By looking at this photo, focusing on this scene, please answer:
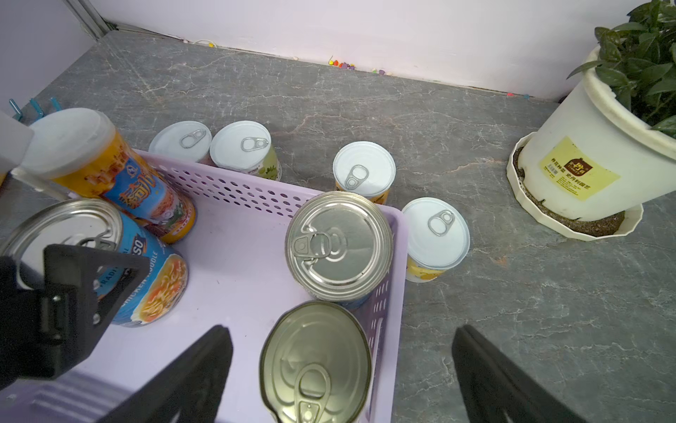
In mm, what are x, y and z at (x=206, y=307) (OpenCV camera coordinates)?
(-150, 107, 267)

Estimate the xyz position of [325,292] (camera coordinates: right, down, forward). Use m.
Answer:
(-0.010, 0.059, 0.173)

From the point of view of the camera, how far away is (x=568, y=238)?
31.1 centimetres

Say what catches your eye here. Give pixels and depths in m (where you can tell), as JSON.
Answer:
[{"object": "white lid", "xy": [70, 140], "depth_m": 0.187}, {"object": "blue-label silver-topped can", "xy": [148, 282]}, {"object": "lilac basket", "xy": [237, 186], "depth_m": 0.270}]

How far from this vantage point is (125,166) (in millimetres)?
210

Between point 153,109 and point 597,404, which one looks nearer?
point 597,404

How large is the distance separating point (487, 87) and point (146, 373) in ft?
2.043

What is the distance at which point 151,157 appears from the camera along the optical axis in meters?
0.269

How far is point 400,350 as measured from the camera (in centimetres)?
25.3

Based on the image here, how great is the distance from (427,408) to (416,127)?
349 mm

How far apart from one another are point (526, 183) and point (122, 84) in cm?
69.5

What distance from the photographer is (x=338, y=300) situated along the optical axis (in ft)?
0.560

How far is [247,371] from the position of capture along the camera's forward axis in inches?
9.52

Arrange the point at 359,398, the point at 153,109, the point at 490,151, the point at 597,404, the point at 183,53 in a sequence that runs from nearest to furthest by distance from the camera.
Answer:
the point at 359,398, the point at 597,404, the point at 490,151, the point at 153,109, the point at 183,53

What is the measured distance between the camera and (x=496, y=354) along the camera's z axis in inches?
2.99

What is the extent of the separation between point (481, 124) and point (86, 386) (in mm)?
594

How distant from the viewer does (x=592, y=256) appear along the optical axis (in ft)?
0.987

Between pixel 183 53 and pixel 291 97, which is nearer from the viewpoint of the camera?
pixel 291 97
